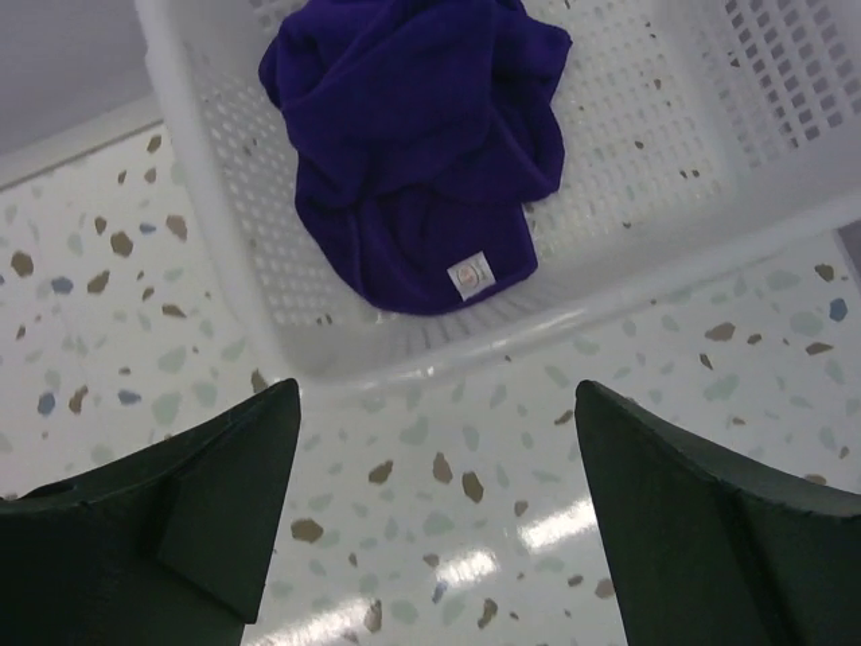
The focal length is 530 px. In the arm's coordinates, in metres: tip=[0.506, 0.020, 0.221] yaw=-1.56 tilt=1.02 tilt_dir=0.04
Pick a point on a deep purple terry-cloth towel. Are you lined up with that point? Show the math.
Deep purple terry-cloth towel: at (413, 101)
Where the gripper would land if lowered straight down: (450, 402)
Offset right in the picture ≈ -0.018 m
Offset up in the picture ≈ 0.158 m
Picture right, in the arm's axes = (cos(yaw), sin(yaw)) = (cos(-1.56), sin(-1.56)) = (0.011, -1.000)
Picture up, in the arm's axes = (-sin(yaw), cos(yaw)) = (1.000, 0.011)
Move = offset right × picture right + offset up × picture up = -0.018 × (0.011, -1.000) + 0.158 × (1.000, 0.011) = (0.158, 0.020) m
Target = tip + move = (0.506, 0.020) + (0.158, 0.020) = (0.664, 0.040) m
Distance to move = √(0.158² + 0.020²) = 0.159 m
Lined up (within 0.02 m)? 0.159 ≥ 0.02, so no
